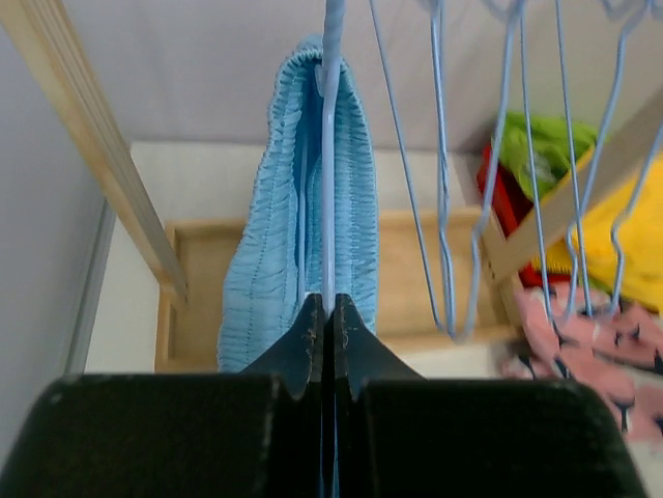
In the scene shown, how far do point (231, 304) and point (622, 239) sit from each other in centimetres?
63.3

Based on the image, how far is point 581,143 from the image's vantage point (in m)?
0.731

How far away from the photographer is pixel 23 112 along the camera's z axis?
1.664 feet

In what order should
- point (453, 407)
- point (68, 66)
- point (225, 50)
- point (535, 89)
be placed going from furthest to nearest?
point (535, 89) > point (225, 50) > point (68, 66) > point (453, 407)

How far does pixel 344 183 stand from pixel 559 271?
0.583 metres

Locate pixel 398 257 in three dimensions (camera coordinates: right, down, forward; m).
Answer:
(0.112, 0.016, 0.715)

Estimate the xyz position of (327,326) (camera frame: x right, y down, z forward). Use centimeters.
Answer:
(-0.2, 2.1, 11.0)

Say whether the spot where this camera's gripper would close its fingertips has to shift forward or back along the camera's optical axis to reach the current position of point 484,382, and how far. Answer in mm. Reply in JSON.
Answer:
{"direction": "back", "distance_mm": 115}

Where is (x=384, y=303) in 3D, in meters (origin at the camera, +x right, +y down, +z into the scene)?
(0.083, 0.090, 0.669)

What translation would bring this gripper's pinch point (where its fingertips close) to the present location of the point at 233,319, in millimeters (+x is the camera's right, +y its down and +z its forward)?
(-47, 16, 48)

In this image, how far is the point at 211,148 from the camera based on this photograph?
78.6 centimetres

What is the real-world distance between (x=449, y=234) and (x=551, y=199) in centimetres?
22.5

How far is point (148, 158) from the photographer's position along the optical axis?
29.84 inches

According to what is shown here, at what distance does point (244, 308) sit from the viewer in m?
0.198

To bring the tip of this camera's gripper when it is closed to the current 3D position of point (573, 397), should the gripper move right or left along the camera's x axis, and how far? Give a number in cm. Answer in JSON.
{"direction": "right", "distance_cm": 2.2}

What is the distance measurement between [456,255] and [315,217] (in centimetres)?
57.3

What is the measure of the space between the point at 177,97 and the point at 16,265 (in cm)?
36.3

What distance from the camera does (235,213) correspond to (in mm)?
725

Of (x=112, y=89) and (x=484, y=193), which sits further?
(x=484, y=193)

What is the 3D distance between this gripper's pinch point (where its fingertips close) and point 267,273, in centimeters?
6.1

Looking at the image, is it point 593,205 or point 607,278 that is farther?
point 607,278

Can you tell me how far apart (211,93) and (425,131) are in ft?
1.333

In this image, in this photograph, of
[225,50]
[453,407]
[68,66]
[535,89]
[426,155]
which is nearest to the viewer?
[453,407]

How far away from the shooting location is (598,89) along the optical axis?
0.744 metres

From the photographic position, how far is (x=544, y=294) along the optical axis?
0.618 meters

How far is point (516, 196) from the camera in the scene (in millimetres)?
755

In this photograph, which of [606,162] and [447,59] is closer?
[606,162]
